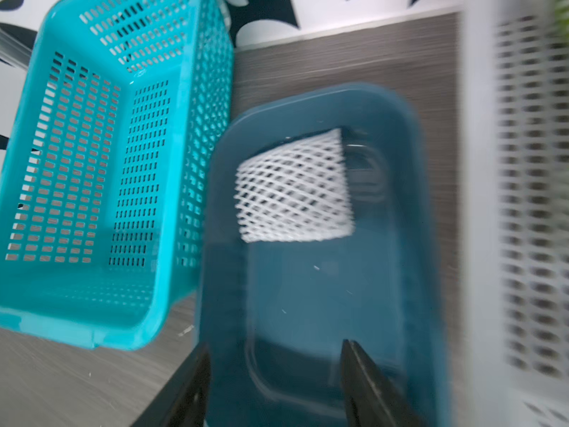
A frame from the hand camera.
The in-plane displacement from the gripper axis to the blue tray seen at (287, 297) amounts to 0.5 cm to the right and 7.8 cm down.
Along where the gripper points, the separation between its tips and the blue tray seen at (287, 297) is 10.8 cm.
